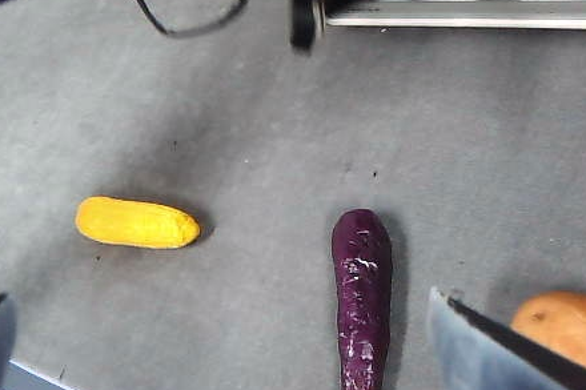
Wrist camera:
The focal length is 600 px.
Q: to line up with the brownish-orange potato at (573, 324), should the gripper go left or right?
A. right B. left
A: A
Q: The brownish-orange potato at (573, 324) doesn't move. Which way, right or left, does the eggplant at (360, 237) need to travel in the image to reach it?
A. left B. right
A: B
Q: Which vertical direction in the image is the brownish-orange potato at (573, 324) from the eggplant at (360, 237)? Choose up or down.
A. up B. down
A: B
